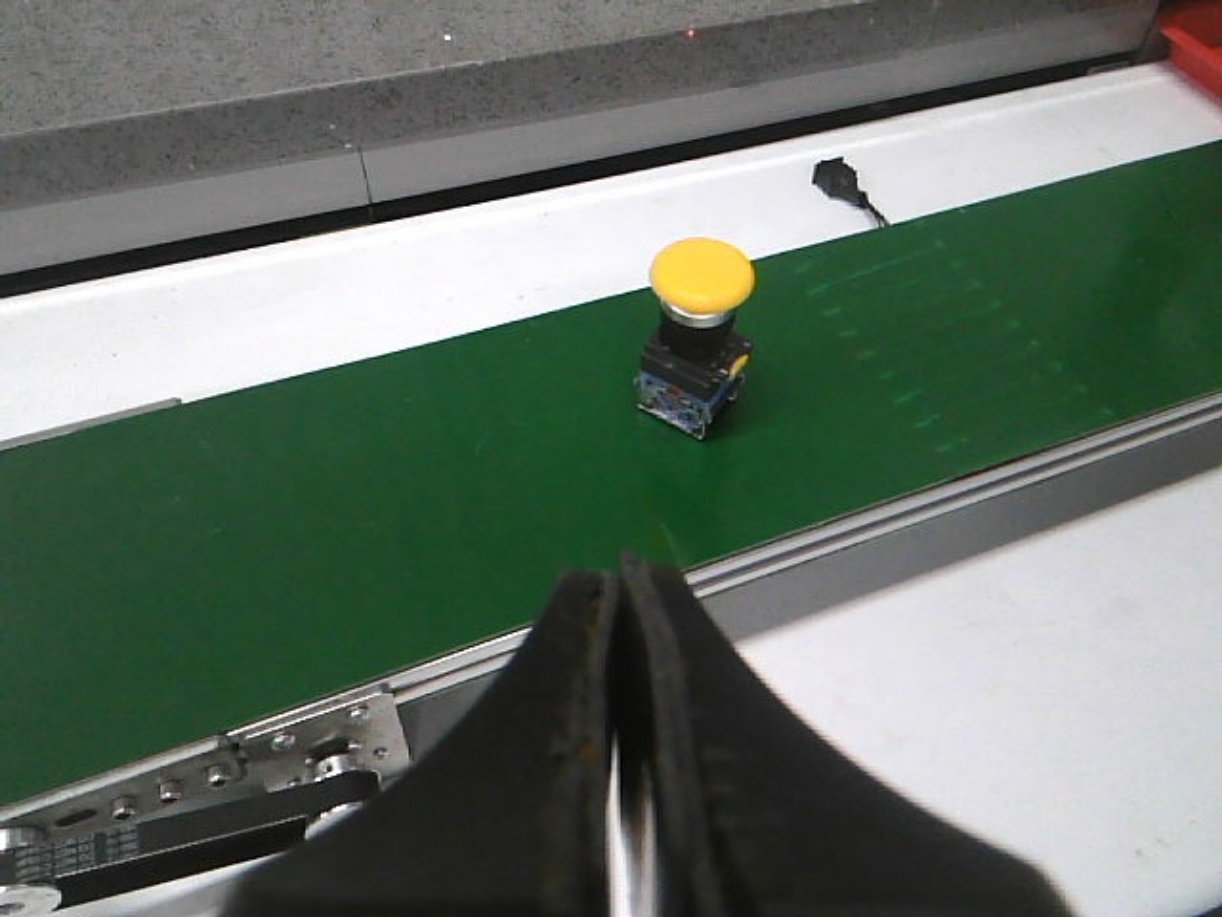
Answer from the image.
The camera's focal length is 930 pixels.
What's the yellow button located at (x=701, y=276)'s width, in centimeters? 3.5 centimeters
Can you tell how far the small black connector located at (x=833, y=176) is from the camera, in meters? 0.600 meters
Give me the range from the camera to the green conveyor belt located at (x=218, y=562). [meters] 0.343 meters
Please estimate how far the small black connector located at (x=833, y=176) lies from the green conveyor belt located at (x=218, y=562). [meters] 0.435 meters
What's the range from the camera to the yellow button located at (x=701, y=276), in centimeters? 32.3 centimeters
